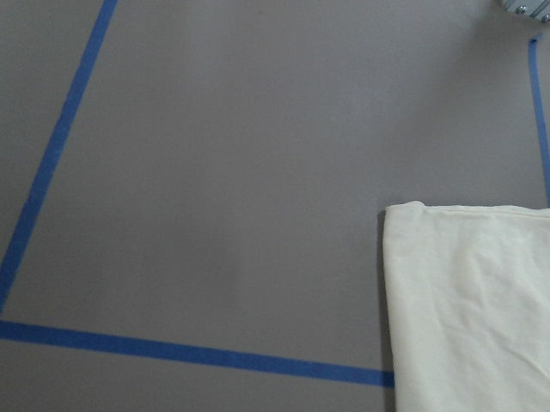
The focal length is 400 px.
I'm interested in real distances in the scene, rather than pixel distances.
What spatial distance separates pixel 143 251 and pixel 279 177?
0.357 ft

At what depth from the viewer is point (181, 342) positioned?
242 mm

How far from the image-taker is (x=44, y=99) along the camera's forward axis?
27.5cm

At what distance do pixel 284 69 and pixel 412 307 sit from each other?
209 millimetres

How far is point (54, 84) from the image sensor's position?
28.0 centimetres

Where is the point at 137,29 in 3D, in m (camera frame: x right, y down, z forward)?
(-0.108, -0.139, 0.311)

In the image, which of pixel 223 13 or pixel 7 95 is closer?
pixel 7 95

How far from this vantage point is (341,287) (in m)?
0.28

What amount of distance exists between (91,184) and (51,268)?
0.06 m

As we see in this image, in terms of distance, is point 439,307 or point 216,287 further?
point 439,307

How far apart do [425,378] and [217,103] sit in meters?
0.24

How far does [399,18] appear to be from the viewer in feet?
1.25

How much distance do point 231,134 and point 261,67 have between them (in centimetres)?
6.9

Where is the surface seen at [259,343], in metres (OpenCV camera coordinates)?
(-0.010, 0.085, 0.252)

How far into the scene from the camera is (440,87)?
1.188 ft

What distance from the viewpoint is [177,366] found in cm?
23.7

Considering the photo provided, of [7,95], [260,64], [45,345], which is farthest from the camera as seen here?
[260,64]

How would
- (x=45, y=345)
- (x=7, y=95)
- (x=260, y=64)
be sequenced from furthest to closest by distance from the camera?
(x=260, y=64)
(x=7, y=95)
(x=45, y=345)

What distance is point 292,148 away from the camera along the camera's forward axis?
1.003 feet

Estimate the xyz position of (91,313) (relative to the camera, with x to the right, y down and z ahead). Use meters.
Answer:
(-0.108, 0.062, 0.236)

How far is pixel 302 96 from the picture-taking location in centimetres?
32.4

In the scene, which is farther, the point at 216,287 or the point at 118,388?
the point at 216,287

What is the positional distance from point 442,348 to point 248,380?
0.13 meters
